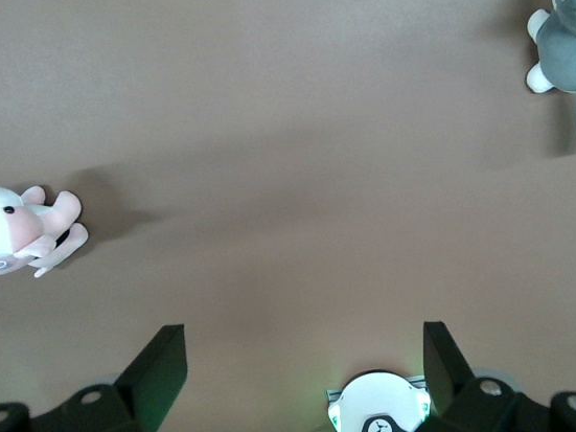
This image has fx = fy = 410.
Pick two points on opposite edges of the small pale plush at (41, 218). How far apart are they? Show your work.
Real size: about 13.9 cm
Edge pixels: (41, 187), (41, 275)
Size in pixels = 275 - 187 = 88 px
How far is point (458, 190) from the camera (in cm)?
63.0
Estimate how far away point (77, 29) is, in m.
0.564
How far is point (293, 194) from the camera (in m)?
0.632
